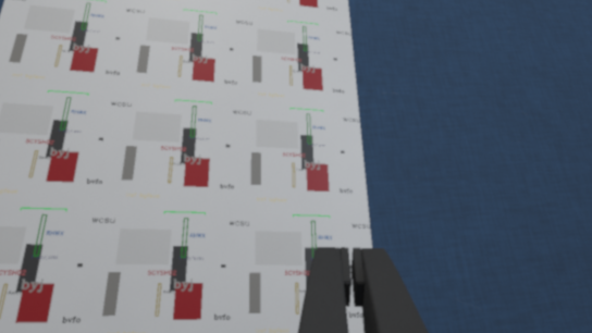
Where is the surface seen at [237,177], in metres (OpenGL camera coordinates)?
(-0.032, -0.006, -0.245)

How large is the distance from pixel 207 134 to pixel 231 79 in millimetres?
39

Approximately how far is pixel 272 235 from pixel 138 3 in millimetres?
167

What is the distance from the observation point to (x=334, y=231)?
0.243m

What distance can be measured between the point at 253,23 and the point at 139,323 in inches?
7.41

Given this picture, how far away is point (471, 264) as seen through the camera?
0.250 m

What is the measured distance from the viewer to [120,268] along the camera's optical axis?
216 millimetres

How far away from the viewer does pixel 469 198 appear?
0.267 metres

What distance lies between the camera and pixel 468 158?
0.278 metres

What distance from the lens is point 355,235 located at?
0.801ft

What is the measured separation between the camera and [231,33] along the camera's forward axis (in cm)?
28.3

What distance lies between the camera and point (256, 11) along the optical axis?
0.293m

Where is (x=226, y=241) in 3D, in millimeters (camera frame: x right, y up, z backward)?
(-35, -38, -230)

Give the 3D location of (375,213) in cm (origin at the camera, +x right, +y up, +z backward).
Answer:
(4.5, -2.6, -25.2)

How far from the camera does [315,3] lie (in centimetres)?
30.5

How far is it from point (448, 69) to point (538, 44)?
8.4cm

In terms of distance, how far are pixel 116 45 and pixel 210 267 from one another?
0.466 feet
